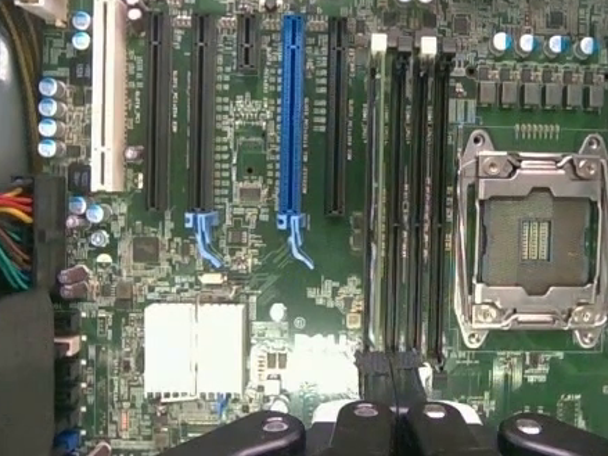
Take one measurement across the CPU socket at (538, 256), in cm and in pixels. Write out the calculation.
Physical size ≈ 8.4 cm
Edge pixels: (538, 153), (538, 329)
Size in pixels = 329 − 153 = 176 px
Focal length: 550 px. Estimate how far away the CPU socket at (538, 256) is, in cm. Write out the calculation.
Depth = focal length × physical size / size in pixels = 550 × 8.4 / 176 = 26.2 cm
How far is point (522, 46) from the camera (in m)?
0.254
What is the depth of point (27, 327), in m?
0.212
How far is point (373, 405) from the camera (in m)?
0.113
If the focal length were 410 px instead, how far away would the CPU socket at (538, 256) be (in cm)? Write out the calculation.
Depth = focal length × physical size / size in pixels = 410 × 8.4 / 176 = 19.6 cm
